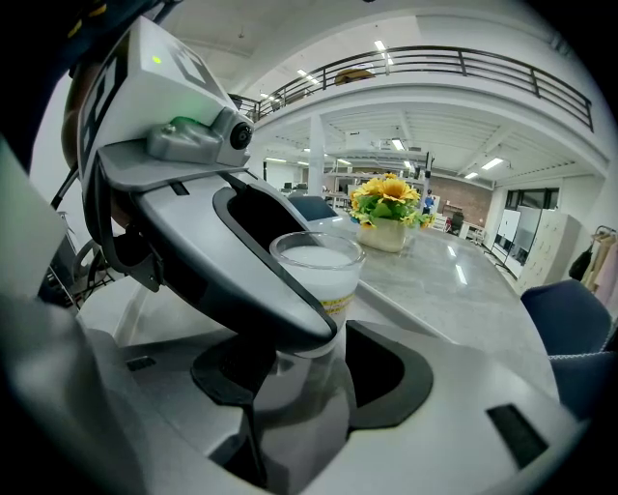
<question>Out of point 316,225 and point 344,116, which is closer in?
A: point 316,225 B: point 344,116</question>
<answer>A: point 316,225</answer>
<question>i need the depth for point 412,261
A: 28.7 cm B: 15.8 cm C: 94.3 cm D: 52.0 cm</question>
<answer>A: 28.7 cm</answer>
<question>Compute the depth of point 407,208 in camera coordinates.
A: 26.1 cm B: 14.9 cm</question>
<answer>A: 26.1 cm</answer>
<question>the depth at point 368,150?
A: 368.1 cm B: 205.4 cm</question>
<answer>B: 205.4 cm</answer>
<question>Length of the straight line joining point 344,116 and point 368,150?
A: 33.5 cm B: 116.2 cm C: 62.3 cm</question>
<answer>B: 116.2 cm</answer>
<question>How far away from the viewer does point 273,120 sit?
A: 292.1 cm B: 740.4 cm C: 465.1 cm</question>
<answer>A: 292.1 cm</answer>
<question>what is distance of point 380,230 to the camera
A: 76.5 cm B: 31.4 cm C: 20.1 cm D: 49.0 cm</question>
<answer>B: 31.4 cm</answer>
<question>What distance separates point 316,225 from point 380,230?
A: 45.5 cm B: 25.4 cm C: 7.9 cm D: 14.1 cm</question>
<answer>B: 25.4 cm</answer>
